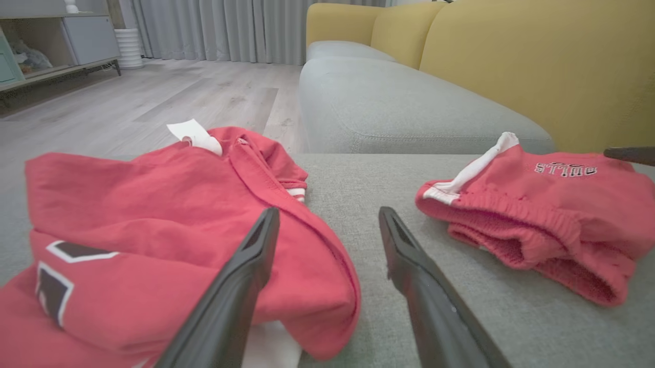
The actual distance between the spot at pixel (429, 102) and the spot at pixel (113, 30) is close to 2782 millimetres.
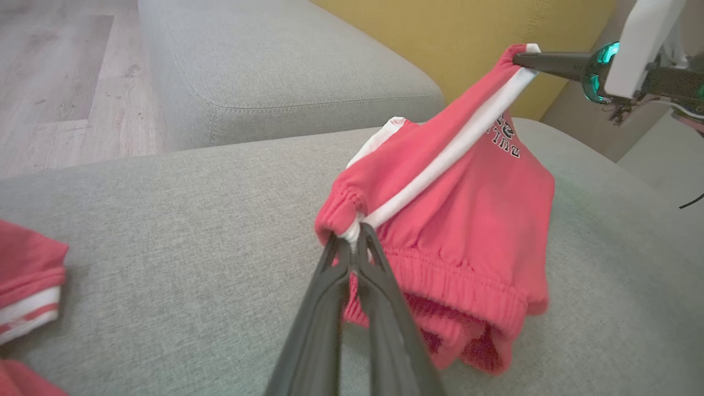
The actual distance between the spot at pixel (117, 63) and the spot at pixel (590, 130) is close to 1693 millimetres.
